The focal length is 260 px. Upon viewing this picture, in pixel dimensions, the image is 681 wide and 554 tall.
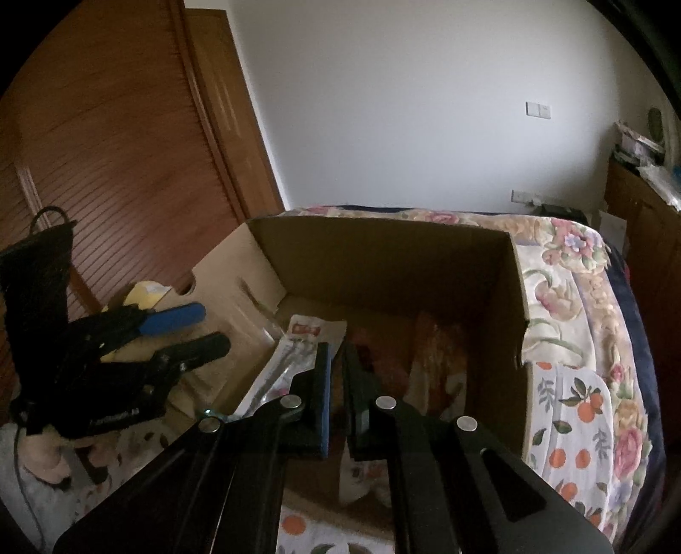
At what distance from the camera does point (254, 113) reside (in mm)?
1639

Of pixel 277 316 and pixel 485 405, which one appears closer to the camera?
pixel 485 405

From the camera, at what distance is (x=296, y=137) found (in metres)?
1.736

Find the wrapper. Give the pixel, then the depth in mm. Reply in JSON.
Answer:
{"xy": [362, 469], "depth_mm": 176}

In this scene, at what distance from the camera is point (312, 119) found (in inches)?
62.76

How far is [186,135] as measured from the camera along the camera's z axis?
0.732 m

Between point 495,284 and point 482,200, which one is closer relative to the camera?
point 495,284

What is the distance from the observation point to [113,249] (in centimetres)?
57.2

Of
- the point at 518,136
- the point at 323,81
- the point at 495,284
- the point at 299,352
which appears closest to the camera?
the point at 495,284

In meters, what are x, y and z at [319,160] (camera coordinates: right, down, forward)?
(-0.104, -0.913, 1.811)

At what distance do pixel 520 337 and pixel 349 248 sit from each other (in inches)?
7.74

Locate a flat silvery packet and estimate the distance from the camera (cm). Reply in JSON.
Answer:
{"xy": [281, 362], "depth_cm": 27.8}

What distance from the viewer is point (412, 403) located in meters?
0.208

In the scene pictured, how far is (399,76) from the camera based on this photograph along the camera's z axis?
119.2cm

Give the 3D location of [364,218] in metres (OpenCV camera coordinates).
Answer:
(0.031, -0.063, 0.253)

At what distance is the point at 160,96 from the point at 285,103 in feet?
3.978

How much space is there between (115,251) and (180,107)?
0.555 meters

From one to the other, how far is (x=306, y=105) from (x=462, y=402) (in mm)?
1922

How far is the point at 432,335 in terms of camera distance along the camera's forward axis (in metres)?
0.256
